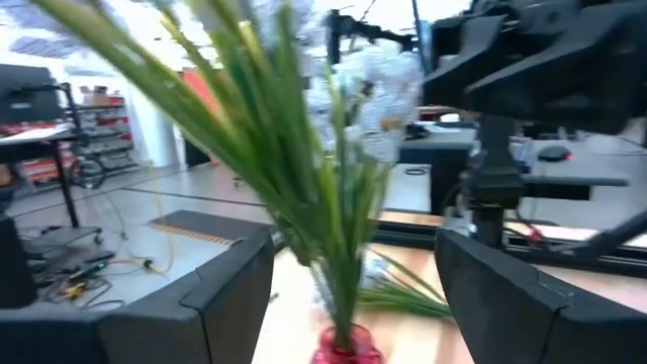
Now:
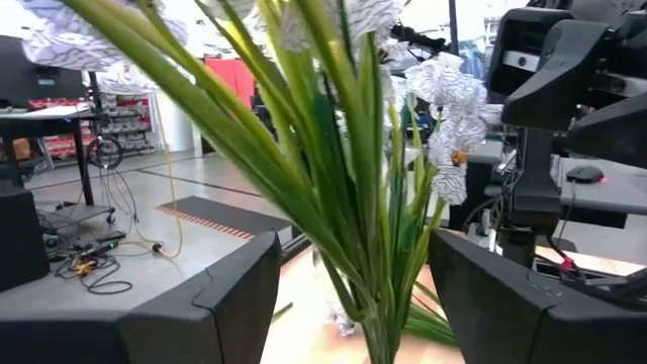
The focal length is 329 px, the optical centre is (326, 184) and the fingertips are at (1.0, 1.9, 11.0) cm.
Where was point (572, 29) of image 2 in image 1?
[476, 24]
